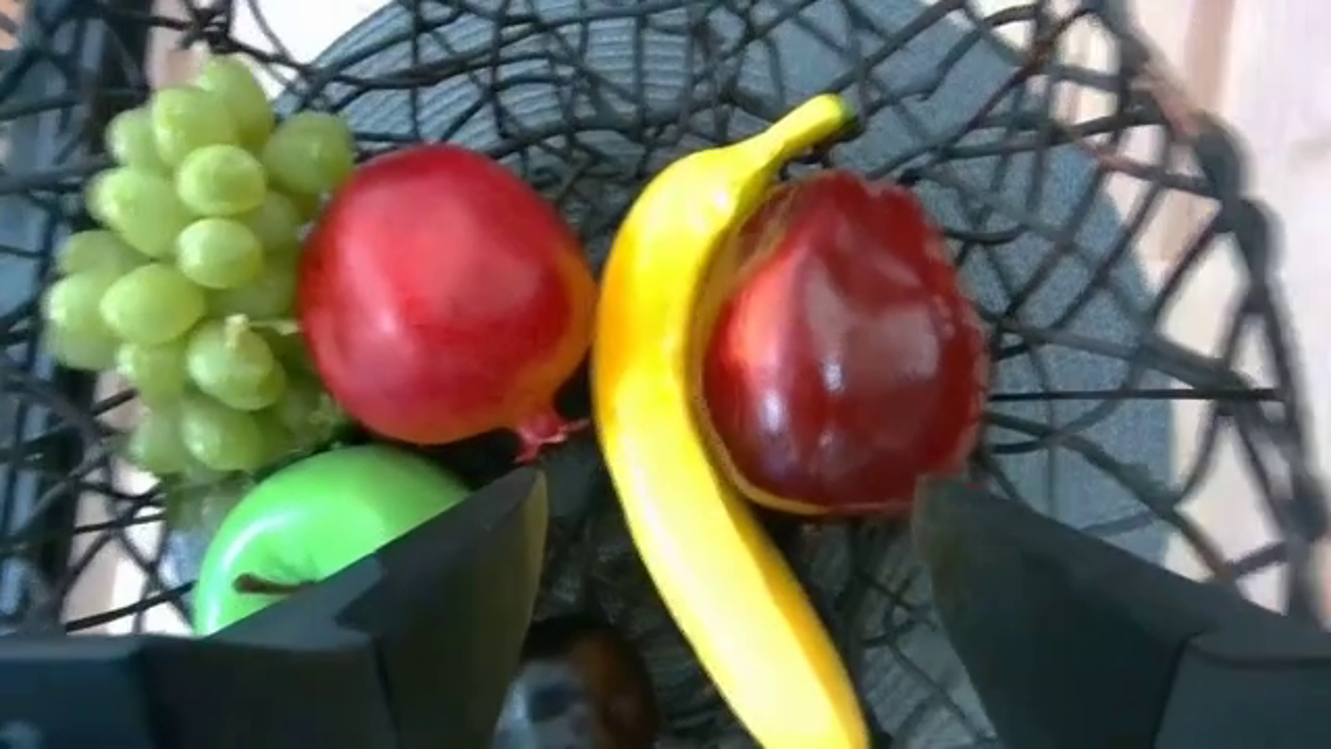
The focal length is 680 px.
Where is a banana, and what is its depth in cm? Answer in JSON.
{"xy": [722, 579], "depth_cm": 18.1}
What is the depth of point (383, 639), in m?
0.057
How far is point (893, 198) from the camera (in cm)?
16.3
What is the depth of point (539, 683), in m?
0.179
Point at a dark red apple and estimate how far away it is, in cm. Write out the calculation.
Location: (843, 356)
Edge pixels: (817, 512), (883, 184)
Apparent span = √((883 - 817)² + (512 - 184)²) = 335 px
Real span ≈ 8.1 cm
Distance from the camera = focal length × real span / apparent span = 680 × 8.1 / 335 = 16.4 cm
